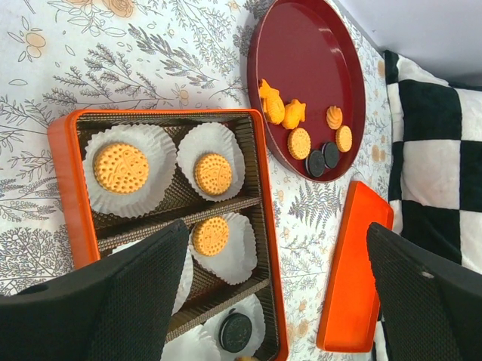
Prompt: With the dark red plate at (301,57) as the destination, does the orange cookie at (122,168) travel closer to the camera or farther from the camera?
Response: farther

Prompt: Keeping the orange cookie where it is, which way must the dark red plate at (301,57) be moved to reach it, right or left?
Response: left

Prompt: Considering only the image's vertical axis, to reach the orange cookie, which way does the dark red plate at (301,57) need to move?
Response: down

